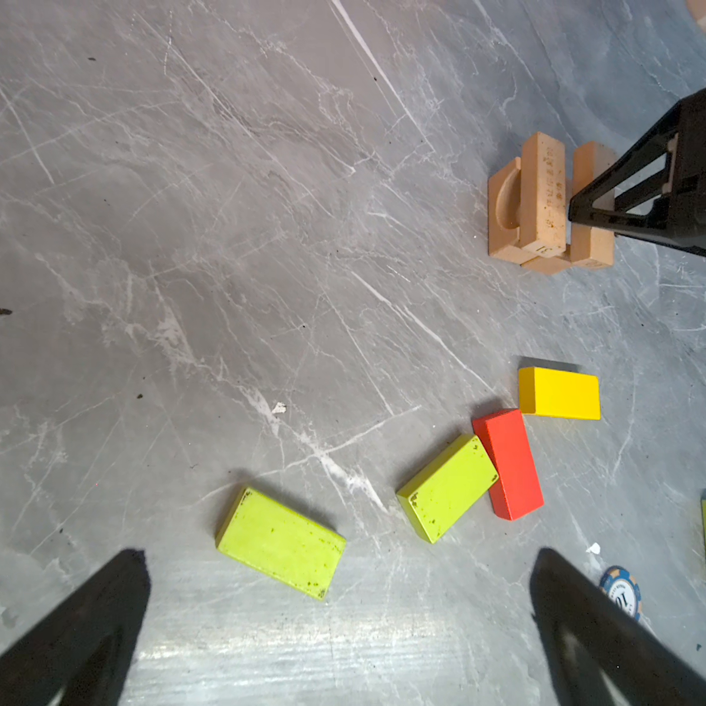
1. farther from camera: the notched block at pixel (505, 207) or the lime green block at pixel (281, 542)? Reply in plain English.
Probably the notched block.
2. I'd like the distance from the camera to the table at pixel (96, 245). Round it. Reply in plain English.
Looks like 8 inches.
